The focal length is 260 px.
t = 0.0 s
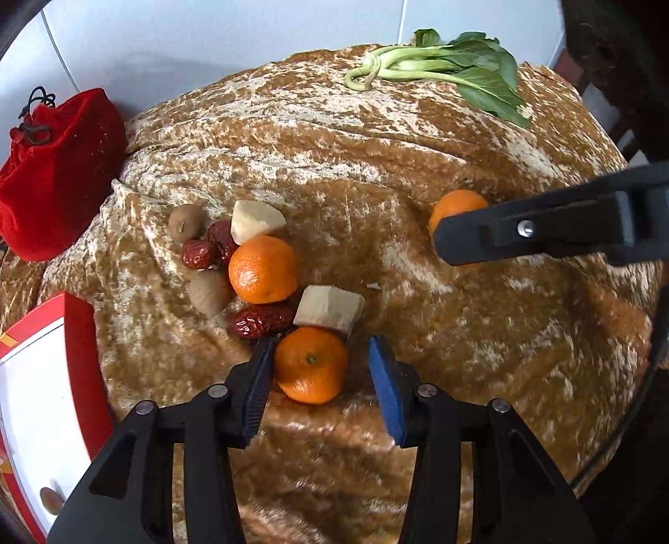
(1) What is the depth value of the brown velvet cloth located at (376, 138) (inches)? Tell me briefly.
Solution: Roughly 5.6 in from the viewpoint.
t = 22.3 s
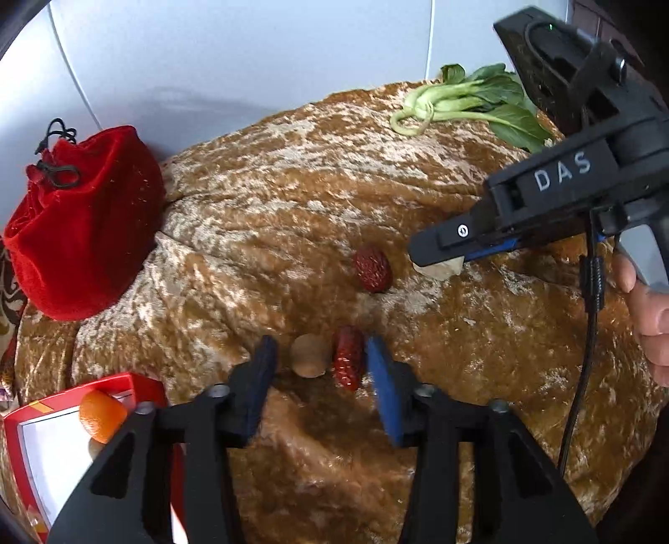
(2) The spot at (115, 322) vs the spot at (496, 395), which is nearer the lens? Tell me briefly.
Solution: The spot at (496, 395), it seems.
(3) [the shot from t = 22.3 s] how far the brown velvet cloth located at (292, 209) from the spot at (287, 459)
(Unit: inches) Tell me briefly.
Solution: Approximately 5.7 in.
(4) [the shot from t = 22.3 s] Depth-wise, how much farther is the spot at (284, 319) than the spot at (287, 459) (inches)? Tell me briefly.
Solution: 1.2 in, approximately.
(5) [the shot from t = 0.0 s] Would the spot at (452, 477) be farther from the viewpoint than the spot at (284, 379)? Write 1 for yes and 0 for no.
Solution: 0
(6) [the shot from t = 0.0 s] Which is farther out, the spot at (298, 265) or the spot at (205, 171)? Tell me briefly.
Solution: The spot at (205, 171) is further.
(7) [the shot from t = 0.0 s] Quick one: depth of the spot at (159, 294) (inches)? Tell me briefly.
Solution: Roughly 4.8 in from the viewpoint.
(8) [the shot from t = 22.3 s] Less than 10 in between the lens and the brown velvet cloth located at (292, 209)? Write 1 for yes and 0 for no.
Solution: 1
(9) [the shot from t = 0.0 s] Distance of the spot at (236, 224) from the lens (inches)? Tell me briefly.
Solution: The depth is 4.8 in.
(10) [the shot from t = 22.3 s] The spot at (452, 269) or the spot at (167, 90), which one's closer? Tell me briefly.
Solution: The closer one is the spot at (452, 269).
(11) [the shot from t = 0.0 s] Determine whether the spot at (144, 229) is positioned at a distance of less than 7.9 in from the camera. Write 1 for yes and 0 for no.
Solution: 1
